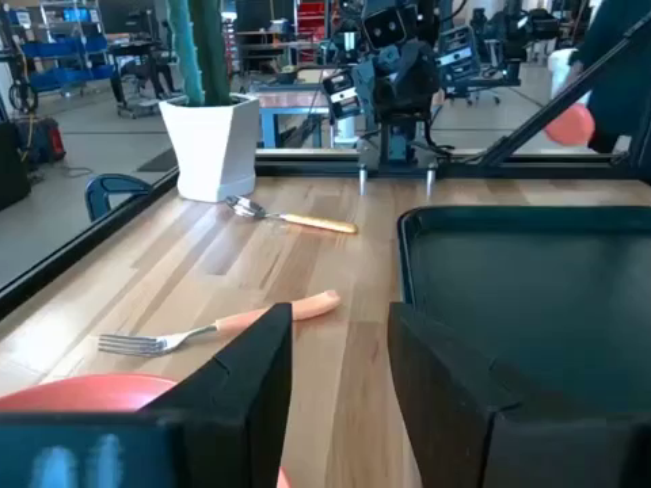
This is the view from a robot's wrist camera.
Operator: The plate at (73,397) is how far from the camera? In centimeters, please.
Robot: Approx. 27.0 centimeters.
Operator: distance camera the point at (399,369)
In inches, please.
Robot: Approx. 3.8 inches.
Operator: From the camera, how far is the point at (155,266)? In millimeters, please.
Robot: Approx. 484 millimeters.
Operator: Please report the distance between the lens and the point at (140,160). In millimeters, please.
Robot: Approx. 3837 millimeters.
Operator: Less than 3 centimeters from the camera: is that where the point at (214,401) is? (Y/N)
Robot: N.
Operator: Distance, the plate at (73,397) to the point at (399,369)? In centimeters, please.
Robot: Approx. 25.8 centimeters.
